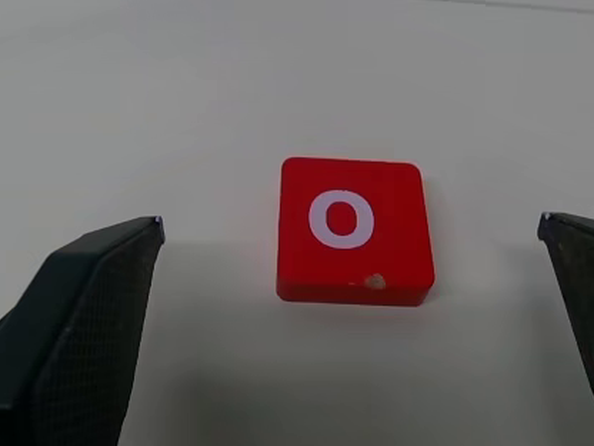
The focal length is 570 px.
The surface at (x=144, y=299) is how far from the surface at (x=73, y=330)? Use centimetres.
2.8 centimetres or so.
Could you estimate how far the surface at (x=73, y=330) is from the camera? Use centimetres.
Estimated at 6.5 centimetres.
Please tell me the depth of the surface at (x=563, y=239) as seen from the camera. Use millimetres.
Roughly 98 millimetres from the viewpoint.
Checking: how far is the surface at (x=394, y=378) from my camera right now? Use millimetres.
It's roughly 116 millimetres from the lens.
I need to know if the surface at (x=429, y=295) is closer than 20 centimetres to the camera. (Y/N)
Y
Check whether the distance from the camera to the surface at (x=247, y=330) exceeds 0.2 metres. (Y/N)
N
